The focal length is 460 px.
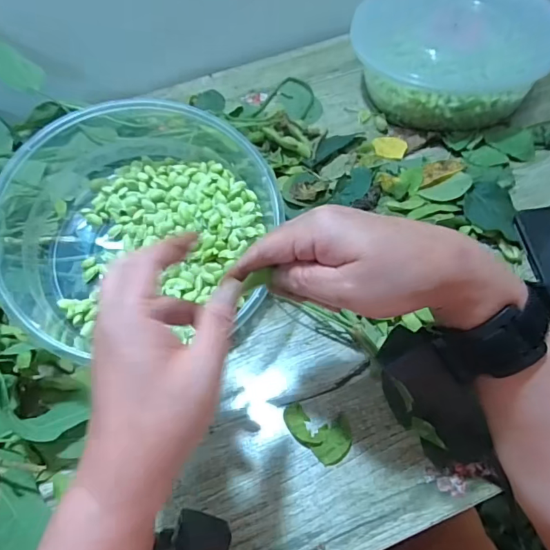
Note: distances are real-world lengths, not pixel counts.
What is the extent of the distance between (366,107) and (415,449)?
42.1 centimetres

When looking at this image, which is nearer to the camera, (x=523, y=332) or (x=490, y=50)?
(x=523, y=332)

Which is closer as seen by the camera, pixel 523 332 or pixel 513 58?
pixel 523 332

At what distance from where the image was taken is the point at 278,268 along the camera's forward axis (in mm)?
287

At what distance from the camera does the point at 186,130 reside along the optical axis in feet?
1.711

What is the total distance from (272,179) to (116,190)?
0.157 m

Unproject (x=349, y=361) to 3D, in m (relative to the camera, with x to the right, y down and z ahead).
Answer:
(0.064, 0.074, 0.396)

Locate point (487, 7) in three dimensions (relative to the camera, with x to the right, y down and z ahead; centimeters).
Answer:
(23.7, -29.8, 52.0)

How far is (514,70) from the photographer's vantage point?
1.694 feet

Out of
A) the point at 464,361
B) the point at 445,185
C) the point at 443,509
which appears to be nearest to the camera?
the point at 464,361

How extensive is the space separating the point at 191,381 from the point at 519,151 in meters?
0.455

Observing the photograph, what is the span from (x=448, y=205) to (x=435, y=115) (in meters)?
0.122

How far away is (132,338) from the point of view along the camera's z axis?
0.765ft

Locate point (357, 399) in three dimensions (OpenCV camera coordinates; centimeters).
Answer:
(6.8, 10.2, 37.9)

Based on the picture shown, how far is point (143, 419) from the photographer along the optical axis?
0.219 meters

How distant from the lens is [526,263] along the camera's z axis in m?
0.435

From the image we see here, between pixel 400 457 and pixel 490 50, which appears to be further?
pixel 490 50

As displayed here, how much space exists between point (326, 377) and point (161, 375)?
0.197 m

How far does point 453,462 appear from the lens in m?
0.343

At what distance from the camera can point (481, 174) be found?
49.7 cm

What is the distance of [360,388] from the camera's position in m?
0.385

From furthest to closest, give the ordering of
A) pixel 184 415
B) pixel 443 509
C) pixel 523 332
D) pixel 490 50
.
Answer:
pixel 490 50 → pixel 443 509 → pixel 523 332 → pixel 184 415

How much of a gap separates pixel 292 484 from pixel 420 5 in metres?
0.553
